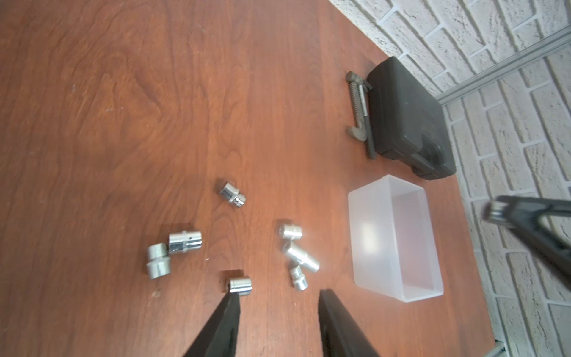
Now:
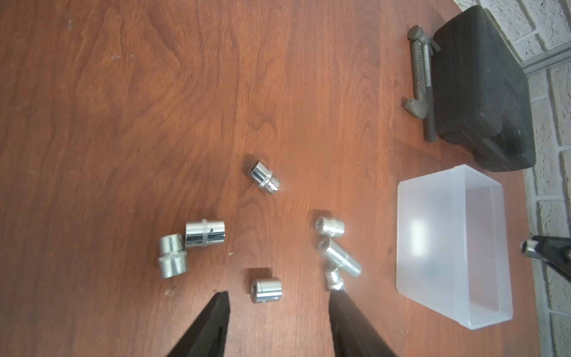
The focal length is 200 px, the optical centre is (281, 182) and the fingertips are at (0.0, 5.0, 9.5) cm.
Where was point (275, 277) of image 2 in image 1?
[246, 276]
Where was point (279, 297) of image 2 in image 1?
[249, 292]
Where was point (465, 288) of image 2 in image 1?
[398, 270]
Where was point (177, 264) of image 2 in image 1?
[162, 267]
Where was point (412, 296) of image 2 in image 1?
[366, 286]
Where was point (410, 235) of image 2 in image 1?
[361, 235]
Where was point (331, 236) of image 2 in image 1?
[292, 239]
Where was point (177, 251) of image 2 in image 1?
[162, 257]
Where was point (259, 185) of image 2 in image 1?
[228, 201]
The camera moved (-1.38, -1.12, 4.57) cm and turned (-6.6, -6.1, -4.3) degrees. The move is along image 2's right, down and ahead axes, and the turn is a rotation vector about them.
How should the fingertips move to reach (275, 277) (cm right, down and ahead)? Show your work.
Same point in image 1: (246, 276)
Lens distortion: small
With the camera's turn undone = (246, 276) rotated by (6.6, 6.1, 4.3) degrees = (263, 246)
Disparity in y = 246 - 277 = -31 px
Pixels from centre = 246 - 182 = 64 px
Depth = (focal length * move down - pixels from centre * move ahead) / disparity = (200 * (-1.12) - 64 * 4.57) / (-31) = (-224 - 292.48) / (-31) = -516.48 / (-31) = 16.7 cm
Right of the camera ≈ -0.5 cm
Down from the camera ≈ 7.4 cm
Offset = (right, down, depth) - fingertips = (-0.5, 7.4, 16.7) - (0.0, 5.0, 9.5) = (-0.5, 2.4, 7.2) cm
Between the fingers? no
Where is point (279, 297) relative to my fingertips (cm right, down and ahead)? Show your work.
Same point in image 1: (249, 292)
Lens distortion: small
With the camera's turn undone = (249, 292) rotated by (6.6, 6.1, 4.3) degrees = (265, 261)
Disparity in y = 261 - 297 = -36 px
Pixels from centre = 261 - 182 = 79 px
Depth = (focal length * move down - pixels from centre * move ahead) / disparity = (200 * (-1.12) - 79 * 4.57) / (-36) = (-224 - 361.03) / (-36) = -585.03 / (-36) = 16.3 cm
Right of the camera ≈ -0.2 cm
Down from the camera ≈ 8.8 cm
Offset = (right, down, depth) - fingertips = (-0.2, 8.8, 16.3) - (0.0, 5.0, 9.5) = (-0.2, 3.8, 6.8) cm
Between the fingers? no
